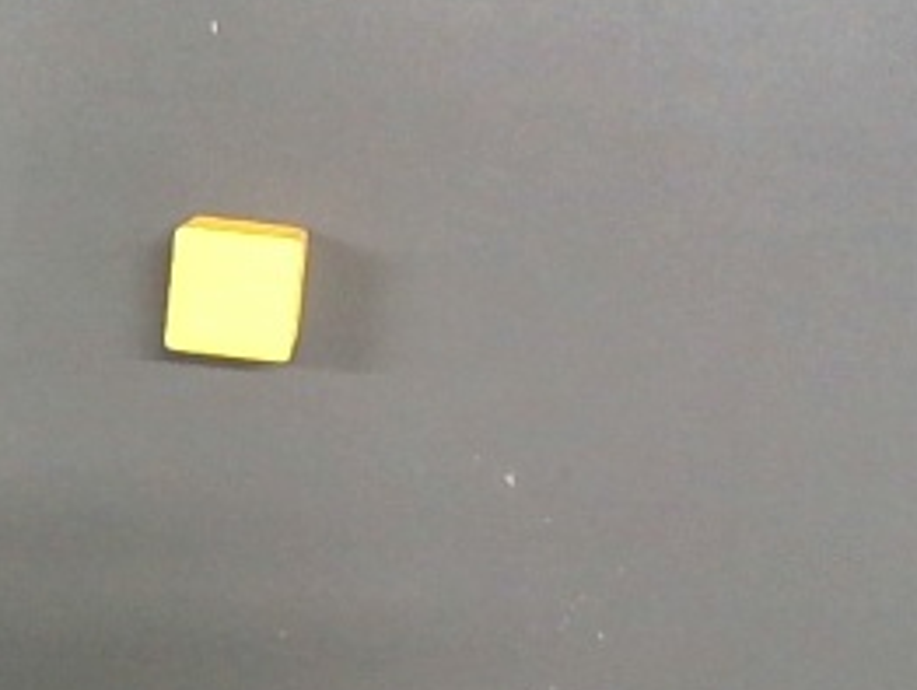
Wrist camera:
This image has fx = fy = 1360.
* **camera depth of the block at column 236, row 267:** 54.3 cm
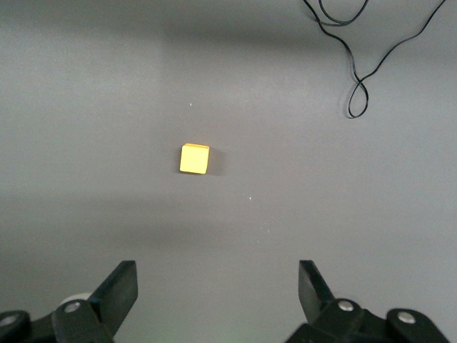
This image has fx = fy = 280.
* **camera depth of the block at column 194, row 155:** 53.9 cm
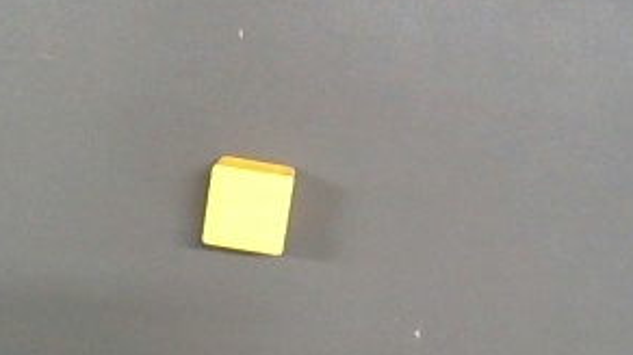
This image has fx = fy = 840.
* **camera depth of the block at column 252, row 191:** 51.9 cm
